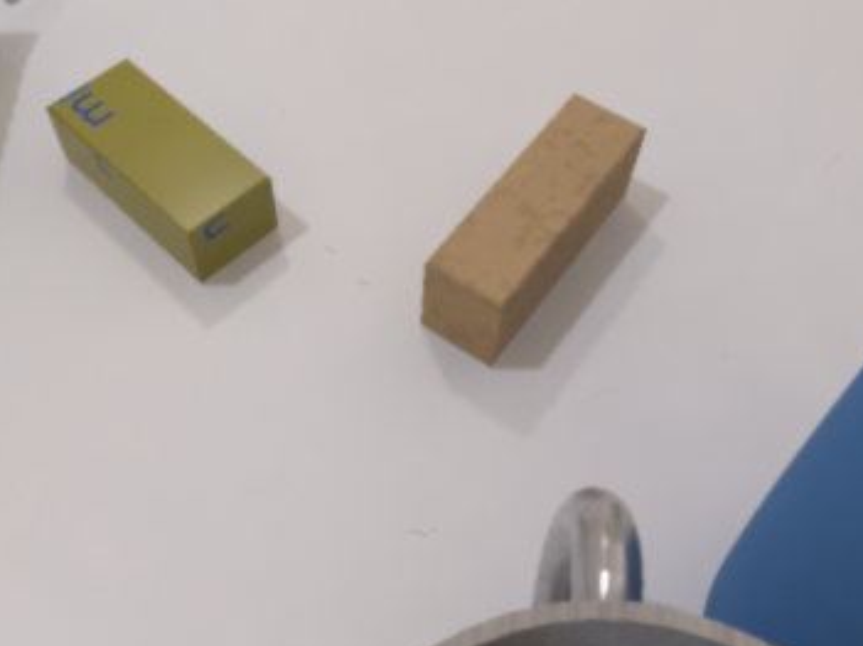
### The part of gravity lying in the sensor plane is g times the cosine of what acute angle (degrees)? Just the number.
58

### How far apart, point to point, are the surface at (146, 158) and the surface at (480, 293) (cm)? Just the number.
9

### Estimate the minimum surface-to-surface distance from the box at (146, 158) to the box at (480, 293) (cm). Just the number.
5

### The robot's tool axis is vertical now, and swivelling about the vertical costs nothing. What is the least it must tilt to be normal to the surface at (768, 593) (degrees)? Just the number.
88

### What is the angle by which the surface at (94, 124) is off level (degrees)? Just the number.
1

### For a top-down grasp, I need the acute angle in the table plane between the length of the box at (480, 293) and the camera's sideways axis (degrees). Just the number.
55

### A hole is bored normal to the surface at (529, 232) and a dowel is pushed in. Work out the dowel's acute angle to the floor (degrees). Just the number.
90

